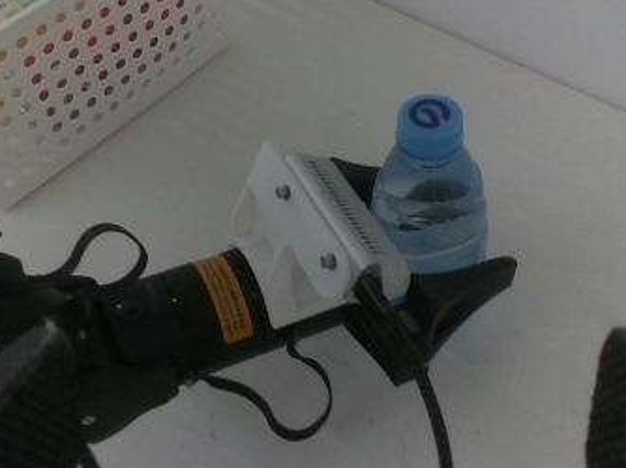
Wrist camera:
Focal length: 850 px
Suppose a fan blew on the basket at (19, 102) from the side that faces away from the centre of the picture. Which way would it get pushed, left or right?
Right.
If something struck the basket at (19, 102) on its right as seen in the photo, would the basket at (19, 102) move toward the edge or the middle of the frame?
The edge.
